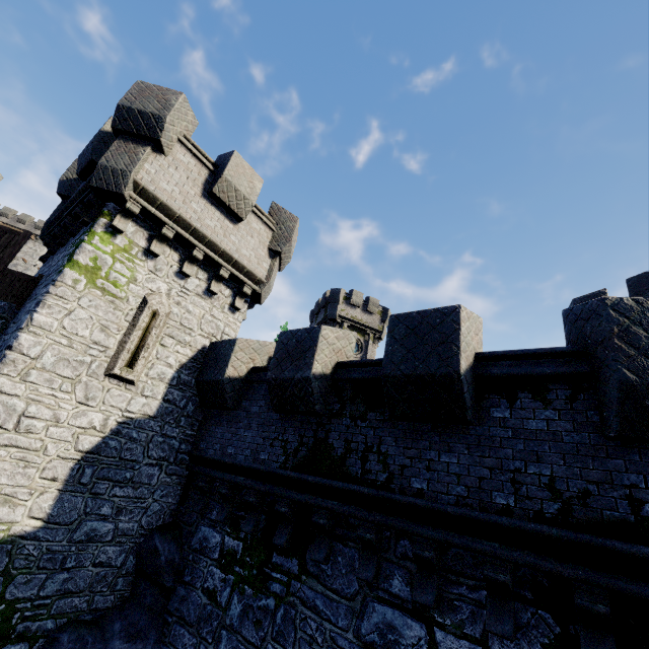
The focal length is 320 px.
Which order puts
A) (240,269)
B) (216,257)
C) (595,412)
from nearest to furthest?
(595,412), (216,257), (240,269)

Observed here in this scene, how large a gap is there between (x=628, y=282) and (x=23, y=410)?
1862cm

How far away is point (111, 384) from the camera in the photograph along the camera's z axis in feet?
25.6

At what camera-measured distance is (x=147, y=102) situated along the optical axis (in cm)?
879

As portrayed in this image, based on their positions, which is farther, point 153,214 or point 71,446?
point 153,214

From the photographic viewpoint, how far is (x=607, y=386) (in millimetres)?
4195

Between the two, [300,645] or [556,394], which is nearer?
[556,394]

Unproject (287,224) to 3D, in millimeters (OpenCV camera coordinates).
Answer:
(-1419, -3828, 12438)

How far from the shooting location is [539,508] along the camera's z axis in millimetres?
4250

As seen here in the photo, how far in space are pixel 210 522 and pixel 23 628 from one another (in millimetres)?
3560

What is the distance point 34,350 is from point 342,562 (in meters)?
7.45

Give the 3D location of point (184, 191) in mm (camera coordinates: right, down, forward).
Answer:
(-4085, -3878, 9438)

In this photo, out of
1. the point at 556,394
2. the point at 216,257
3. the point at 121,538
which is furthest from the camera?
the point at 216,257

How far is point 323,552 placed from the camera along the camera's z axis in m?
5.95

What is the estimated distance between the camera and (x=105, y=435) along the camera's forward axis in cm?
761

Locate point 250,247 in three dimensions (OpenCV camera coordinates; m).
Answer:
(-2.54, -2.65, 11.23)

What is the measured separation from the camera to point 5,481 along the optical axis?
20.4 feet

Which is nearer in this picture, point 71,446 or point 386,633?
point 386,633

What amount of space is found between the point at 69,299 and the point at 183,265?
2.98 m

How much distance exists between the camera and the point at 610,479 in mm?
3998

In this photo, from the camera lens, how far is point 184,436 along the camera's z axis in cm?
907

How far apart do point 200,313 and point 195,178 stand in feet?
13.3

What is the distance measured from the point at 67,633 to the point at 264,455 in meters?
5.07
